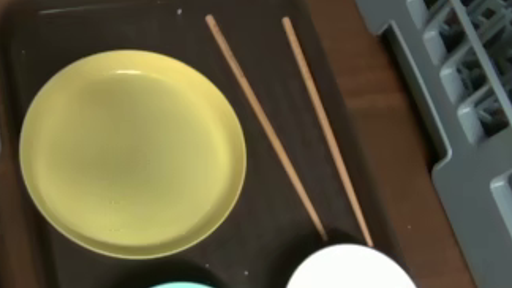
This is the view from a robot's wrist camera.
Operator: If the camera swivels sideways, in which direction, left or right, is the yellow plate at [130, 136] lost before it is ever centred?
Robot: right
Operator: Pushing the black tray at [67, 24] leftward: does that bring it nearer the image centre?
Robot: no
